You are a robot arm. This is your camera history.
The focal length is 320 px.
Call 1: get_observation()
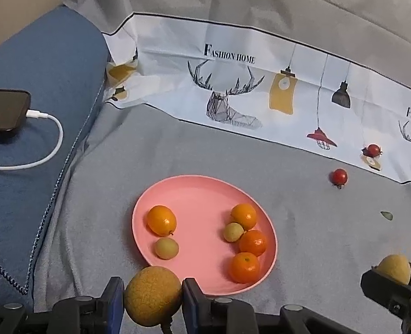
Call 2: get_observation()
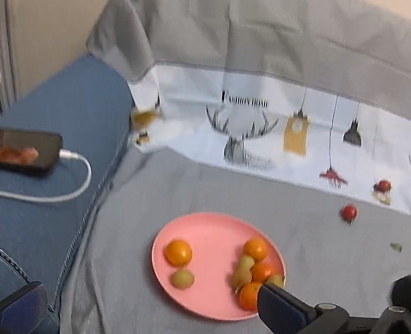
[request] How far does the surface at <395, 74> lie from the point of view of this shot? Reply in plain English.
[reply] The depth is 0.776 meters.
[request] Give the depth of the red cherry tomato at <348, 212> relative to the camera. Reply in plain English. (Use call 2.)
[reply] Close to 0.623 meters.
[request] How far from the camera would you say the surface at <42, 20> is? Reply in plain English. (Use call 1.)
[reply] Approximately 0.544 meters.
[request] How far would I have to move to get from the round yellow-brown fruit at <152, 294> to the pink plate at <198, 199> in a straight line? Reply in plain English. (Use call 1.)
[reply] Close to 0.353 meters.
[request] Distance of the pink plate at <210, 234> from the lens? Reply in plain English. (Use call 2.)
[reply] Around 0.511 meters.
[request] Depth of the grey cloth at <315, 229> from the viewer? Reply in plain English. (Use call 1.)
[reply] Approximately 0.506 meters.
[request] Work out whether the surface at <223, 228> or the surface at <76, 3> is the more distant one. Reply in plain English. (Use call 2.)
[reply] The more distant is the surface at <76, 3>.
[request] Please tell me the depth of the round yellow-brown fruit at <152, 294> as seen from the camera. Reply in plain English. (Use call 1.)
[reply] I'd say 0.123 meters.
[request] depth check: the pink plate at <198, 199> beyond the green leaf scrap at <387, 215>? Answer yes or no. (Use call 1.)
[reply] no
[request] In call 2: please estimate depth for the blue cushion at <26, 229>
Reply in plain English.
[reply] That's 0.288 meters.
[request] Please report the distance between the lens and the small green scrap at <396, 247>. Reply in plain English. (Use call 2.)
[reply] Around 0.584 meters.
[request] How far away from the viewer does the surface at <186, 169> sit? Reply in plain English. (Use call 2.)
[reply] The surface at <186, 169> sits about 0.665 meters away.
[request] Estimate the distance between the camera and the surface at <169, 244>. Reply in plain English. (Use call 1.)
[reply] Maybe 0.385 meters.
